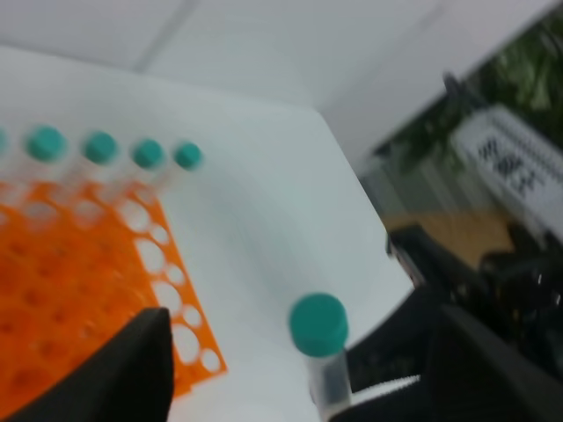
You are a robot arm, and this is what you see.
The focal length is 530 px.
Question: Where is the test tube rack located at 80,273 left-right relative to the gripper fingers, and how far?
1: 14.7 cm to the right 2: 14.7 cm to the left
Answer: 2

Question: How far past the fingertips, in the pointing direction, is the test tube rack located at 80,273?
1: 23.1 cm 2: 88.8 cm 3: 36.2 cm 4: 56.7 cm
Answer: 1

